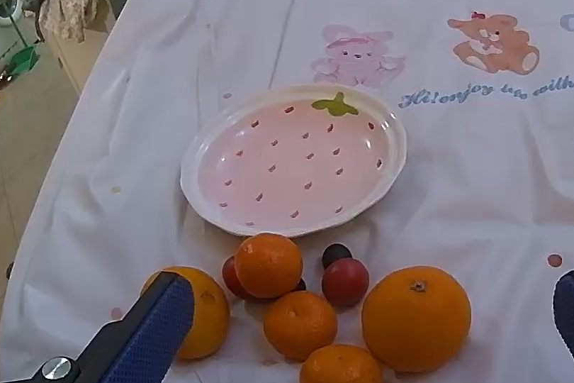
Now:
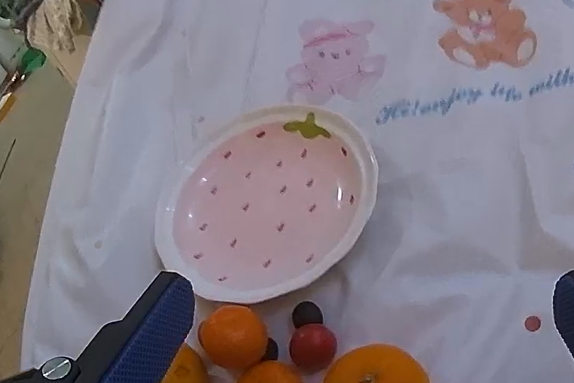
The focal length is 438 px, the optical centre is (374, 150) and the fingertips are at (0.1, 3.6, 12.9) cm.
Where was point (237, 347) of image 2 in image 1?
[276, 267]
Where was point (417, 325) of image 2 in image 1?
[447, 262]
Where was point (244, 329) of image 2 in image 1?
[283, 251]
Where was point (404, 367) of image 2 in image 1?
[448, 281]
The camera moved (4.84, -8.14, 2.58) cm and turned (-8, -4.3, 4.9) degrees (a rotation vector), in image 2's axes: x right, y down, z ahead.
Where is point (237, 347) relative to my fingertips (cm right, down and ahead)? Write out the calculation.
Same point in image 1: (276, 267)
Lens distortion: too large to triangulate
Estimated depth ~ 24.3 cm
Right of the camera ~ -8.5 cm
Down from the camera ~ 12.3 cm
Offset = (right, down, depth) - fingertips = (-8.5, 12.3, 24.3) - (0.1, 3.6, 12.9) = (-8.6, 8.7, 11.4) cm
Is that point where the fingertips would close? no
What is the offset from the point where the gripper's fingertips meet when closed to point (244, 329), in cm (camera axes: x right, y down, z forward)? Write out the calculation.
Same point in image 1: (283, 251)
Lens distortion: too large to triangulate
Estimated depth ~ 24.8 cm
Right of the camera ~ -8.1 cm
Down from the camera ~ 11.1 cm
Offset = (right, down, depth) - fingertips = (-8.1, 11.1, 24.8) - (0.1, 3.6, 12.9) = (-8.2, 7.5, 11.9) cm
Is that point where the fingertips would close? no
